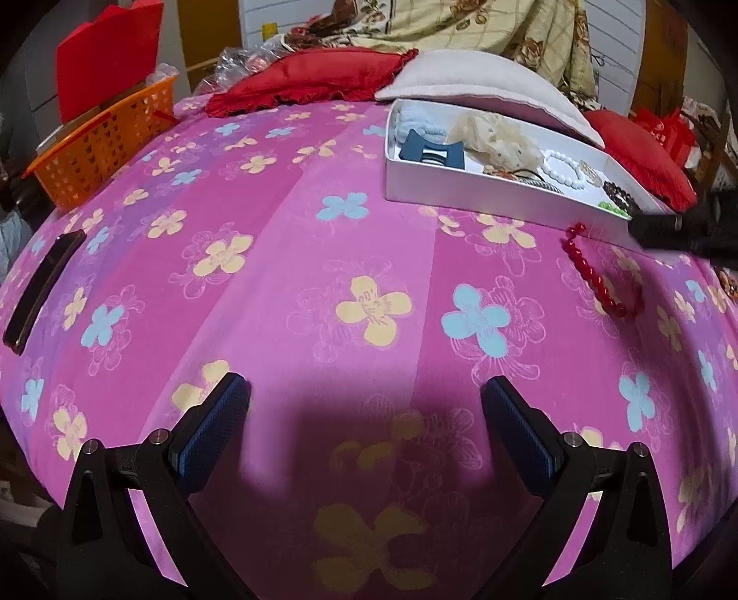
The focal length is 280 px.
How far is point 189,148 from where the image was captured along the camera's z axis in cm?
29.7

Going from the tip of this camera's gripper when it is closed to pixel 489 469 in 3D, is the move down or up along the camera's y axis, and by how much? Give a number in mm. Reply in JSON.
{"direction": "down", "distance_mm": 32}

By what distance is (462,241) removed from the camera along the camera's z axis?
171 millimetres

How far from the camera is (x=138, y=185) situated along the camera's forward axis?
246 millimetres

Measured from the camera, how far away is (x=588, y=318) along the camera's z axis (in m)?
0.134

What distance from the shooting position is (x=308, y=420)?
10.6cm

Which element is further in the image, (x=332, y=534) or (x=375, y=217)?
(x=375, y=217)

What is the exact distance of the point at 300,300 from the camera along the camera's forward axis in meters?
0.142

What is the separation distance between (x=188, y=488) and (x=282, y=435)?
4.8 centimetres

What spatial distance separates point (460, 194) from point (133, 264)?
9.77 inches

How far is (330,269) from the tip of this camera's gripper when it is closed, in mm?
61

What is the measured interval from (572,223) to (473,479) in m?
0.199

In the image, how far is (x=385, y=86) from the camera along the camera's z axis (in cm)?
37.9

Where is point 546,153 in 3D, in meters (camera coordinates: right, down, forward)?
(0.238, -0.195, 0.278)

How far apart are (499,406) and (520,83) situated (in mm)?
517

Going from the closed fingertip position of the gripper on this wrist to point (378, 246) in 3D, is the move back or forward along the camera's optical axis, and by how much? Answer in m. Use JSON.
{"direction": "forward", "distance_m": 0.036}

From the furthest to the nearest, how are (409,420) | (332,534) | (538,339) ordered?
(538,339), (409,420), (332,534)

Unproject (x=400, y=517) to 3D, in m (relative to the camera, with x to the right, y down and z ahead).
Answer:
(0.013, 0.079, 0.082)

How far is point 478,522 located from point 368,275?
13.0cm

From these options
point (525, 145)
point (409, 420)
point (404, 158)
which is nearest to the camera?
point (409, 420)

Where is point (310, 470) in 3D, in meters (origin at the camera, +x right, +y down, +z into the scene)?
(-0.021, 0.064, 0.094)

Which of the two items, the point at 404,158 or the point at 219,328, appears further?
the point at 404,158

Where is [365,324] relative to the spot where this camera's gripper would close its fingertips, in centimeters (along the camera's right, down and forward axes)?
(0.0, -2.4, 0.3)

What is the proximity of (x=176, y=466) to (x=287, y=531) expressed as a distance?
0.166 ft

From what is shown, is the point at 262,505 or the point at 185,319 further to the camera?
the point at 185,319

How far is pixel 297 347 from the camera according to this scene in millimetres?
126

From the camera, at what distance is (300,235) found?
17.3cm
